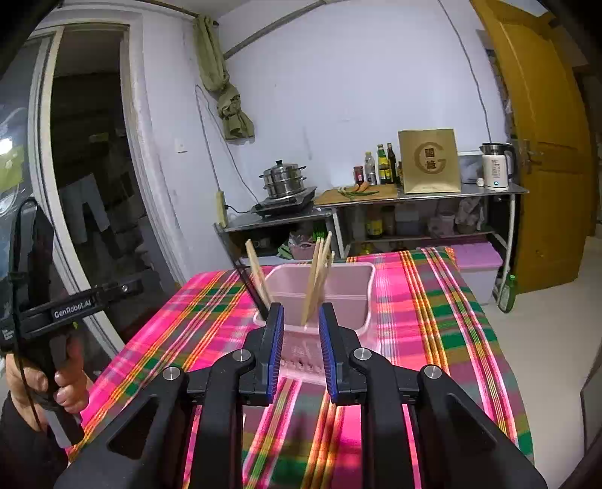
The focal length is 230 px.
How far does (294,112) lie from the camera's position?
140.8 cm

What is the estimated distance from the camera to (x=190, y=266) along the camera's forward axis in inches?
49.47

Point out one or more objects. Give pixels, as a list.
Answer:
- holder (339, 293)

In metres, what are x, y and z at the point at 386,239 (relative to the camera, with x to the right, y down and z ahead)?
(0.561, -0.083, 1.427)

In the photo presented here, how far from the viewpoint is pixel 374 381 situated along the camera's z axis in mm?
63

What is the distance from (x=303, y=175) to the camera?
1.590m

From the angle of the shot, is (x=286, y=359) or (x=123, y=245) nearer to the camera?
(x=286, y=359)

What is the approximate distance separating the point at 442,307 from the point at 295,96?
5.180 ft

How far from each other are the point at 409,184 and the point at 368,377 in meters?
1.136

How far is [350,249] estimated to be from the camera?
1.469 m

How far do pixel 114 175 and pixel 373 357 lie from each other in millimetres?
3301

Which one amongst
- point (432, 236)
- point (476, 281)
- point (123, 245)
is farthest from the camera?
point (123, 245)

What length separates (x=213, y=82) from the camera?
1.212 m

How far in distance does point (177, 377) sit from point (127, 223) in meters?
3.407

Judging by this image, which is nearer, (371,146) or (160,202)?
(160,202)

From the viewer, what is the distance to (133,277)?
0.555 ft

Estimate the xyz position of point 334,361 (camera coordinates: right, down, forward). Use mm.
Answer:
(13, 40, 77)

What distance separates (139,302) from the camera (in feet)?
7.133
